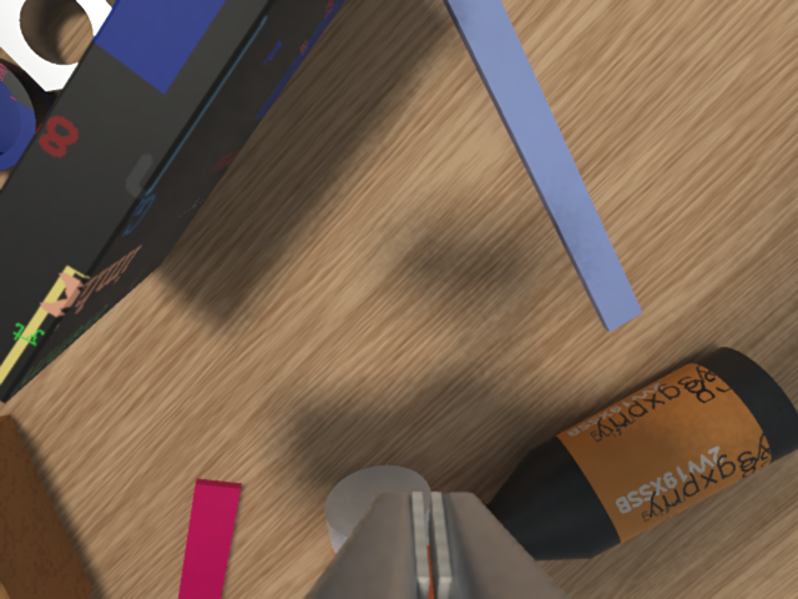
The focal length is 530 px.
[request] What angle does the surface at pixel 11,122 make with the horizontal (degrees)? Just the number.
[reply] 0
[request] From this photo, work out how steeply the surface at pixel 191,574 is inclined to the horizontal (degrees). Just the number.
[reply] 0
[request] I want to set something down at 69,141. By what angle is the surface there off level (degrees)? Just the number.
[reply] 0
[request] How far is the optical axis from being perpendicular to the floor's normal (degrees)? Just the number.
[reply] 70
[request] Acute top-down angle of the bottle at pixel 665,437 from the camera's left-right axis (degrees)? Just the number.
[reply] 28
